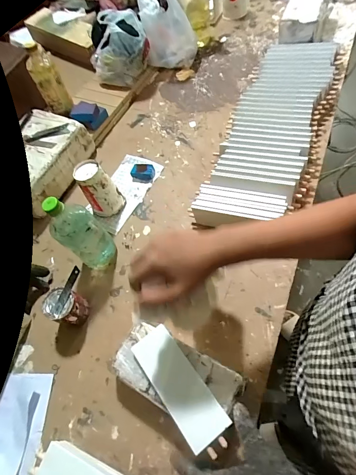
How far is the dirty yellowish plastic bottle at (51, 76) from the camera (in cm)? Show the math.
Endpoints: (28, 46), (66, 116)
True size ~ 22.2 cm
Apparent size = sqrt((66 - 28)**2 + (116 - 46)**2) = 80 px
Focal length ~ 300 px
Depth = focal length * true size / apparent size = 300 * 22.2 / 80 = 83.2 cm
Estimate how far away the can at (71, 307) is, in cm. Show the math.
Endpoints: (42, 306), (89, 306)
True size ~ 9.4 cm
Apparent size = 89 - 42 = 47 px
Depth = focal length * true size / apparent size = 300 * 9.4 / 47 = 60.0 cm
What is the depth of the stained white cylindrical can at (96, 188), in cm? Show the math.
Endpoints: (80, 163), (115, 215)
True size ~ 14.7 cm
Apparent size = sqrt((115 - 80)**2 + (215 - 163)**2) = 63 px
Depth = focal length * true size / apparent size = 300 * 14.7 / 63 = 70.0 cm
